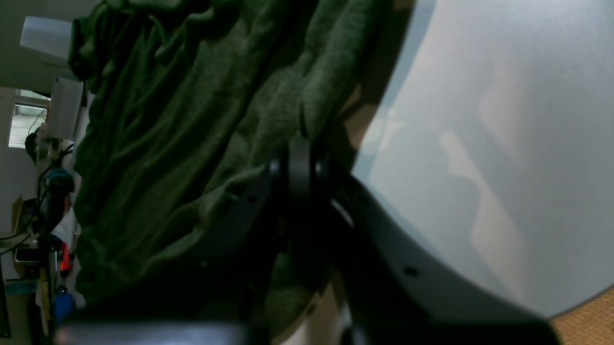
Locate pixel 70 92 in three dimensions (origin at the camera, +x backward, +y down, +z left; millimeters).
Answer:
(-672, -208, 614)

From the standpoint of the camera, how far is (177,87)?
0.824 feet

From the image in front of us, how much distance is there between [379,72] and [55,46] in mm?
788

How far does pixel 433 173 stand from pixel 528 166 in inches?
1.25

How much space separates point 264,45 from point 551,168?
0.149 m

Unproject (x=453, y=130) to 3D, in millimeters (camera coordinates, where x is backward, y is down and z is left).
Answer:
(-109, -18, -60)

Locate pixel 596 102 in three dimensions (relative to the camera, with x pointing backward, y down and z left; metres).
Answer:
(-0.082, -0.022, -0.092)

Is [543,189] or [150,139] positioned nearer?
[543,189]

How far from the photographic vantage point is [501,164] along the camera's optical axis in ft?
0.321

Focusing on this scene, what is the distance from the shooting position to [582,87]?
8.5 centimetres

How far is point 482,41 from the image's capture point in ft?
0.339

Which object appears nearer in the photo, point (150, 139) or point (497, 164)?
point (497, 164)

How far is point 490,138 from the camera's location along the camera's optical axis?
0.101 meters

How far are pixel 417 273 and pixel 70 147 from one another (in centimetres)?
93.8

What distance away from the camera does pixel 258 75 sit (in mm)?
169

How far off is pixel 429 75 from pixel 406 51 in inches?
0.68

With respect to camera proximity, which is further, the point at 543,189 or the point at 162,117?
the point at 162,117

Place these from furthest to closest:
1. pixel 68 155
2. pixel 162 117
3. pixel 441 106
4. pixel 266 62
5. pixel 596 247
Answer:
pixel 68 155, pixel 162 117, pixel 266 62, pixel 441 106, pixel 596 247

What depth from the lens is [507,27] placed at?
99mm

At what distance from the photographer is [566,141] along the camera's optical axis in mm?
86

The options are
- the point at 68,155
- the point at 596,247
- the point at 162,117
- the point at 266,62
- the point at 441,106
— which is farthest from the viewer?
the point at 68,155

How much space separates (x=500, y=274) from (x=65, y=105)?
947 mm

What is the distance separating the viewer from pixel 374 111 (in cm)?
13.0
